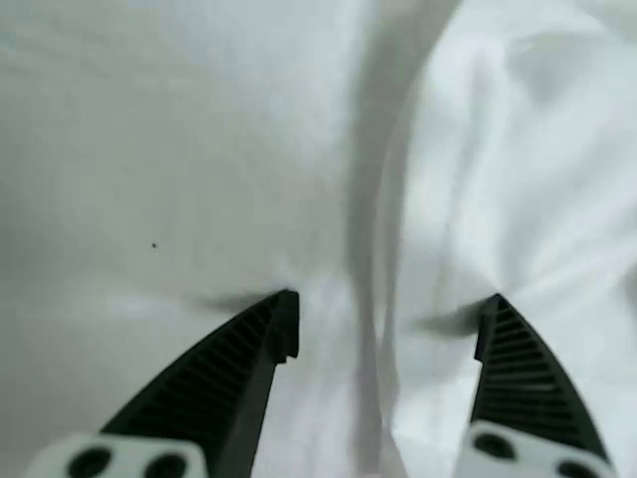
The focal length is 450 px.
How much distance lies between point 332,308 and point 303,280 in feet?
0.038

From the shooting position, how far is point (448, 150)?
0.341 feet

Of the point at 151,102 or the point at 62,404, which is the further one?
the point at 62,404

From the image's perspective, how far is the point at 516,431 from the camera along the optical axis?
3.08 inches

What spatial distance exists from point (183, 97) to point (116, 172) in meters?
0.024

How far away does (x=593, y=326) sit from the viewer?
0.124 metres

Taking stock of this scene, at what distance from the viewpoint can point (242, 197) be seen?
107 mm

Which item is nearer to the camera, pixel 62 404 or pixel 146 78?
pixel 146 78

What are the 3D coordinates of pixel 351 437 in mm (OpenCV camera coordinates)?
(10, 61, 140)

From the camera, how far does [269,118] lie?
99 millimetres

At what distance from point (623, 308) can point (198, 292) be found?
114 mm

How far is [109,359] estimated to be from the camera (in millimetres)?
126

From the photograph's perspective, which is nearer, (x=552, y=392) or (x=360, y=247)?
(x=552, y=392)

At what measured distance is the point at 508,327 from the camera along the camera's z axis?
10.8 cm

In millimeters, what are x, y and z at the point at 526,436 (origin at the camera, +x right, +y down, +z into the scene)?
(35, 33, 76)

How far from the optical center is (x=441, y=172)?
0.106 meters

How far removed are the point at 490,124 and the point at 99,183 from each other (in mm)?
90

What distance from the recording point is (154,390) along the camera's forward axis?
0.091 metres

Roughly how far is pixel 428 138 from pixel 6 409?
14.2 cm

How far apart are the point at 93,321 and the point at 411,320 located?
85mm

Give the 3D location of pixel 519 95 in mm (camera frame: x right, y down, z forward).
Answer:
(44, -32, 99)
